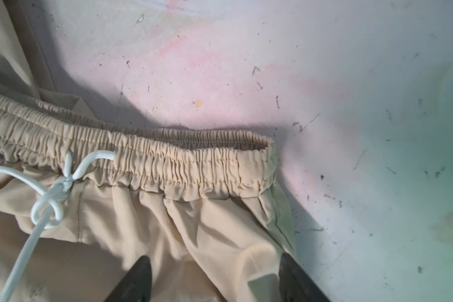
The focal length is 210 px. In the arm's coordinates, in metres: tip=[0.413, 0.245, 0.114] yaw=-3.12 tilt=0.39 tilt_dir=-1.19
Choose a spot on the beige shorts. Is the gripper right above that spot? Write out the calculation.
Beige shorts: pixel (186, 202)
Where the gripper would land: (220, 206)
Offset right in the picture: about -0.028 m
Offset up in the picture: about -0.001 m
Picture right, in the arm's axes = (cos(yaw), sin(yaw)) = (cos(-3.12), sin(-3.12)) = (-1.000, -0.022)
Picture up, in the arm's axes = (-sin(yaw), cos(yaw)) = (0.022, -1.000)
Move = offset right * picture right + offset up * picture up = -0.028 * (-1.000, -0.022) + (-0.001) * (0.022, -1.000) = (0.028, 0.002) m
Target = tip + move = (0.413, 0.245) + (0.028, 0.002) = (0.441, 0.247) m
Distance to move = sqrt(0.028^2 + 0.002^2) = 0.028 m
Lined up (within 0.02 m)? 0.028 >= 0.02, so no
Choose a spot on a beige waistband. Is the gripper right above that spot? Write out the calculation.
Beige waistband: pixel (192, 165)
Where the gripper would land: (220, 206)
Offset right in the picture: about -0.022 m
Offset up in the picture: about 0.028 m
Picture right, in the arm's axes = (cos(yaw), sin(yaw)) = (cos(-3.12), sin(-3.12)) = (-1.000, -0.022)
Picture up, in the arm's axes = (-sin(yaw), cos(yaw)) = (0.022, -1.000)
Move = offset right * picture right + offset up * picture up = -0.022 * (-1.000, -0.022) + 0.028 * (0.022, -1.000) = (0.023, -0.028) m
Target = tip + move = (0.413, 0.245) + (0.023, -0.028) = (0.436, 0.217) m
Distance to move = sqrt(0.023^2 + (-0.028)^2) = 0.036 m
Lined up (within 0.02 m)? 0.036 >= 0.02, so no
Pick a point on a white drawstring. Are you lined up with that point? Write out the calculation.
White drawstring: pixel (58, 193)
Where the gripper would land: (220, 206)
Offset right in the picture: about -0.126 m
Offset up in the picture: about 0.009 m
Picture right, in the arm's axes = (cos(yaw), sin(yaw)) = (cos(-3.12), sin(-3.12)) = (-1.000, -0.022)
Picture up, in the arm's axes = (-sin(yaw), cos(yaw)) = (0.022, -1.000)
Move = offset right * picture right + offset up * picture up = -0.126 * (-1.000, -0.022) + 0.009 * (0.022, -1.000) = (0.126, -0.006) m
Target = tip + move = (0.413, 0.245) + (0.126, -0.006) = (0.539, 0.239) m
Distance to move = sqrt(0.126^2 + (-0.006)^2) = 0.126 m
Lined up (within 0.02 m)? 0.126 >= 0.02, so no
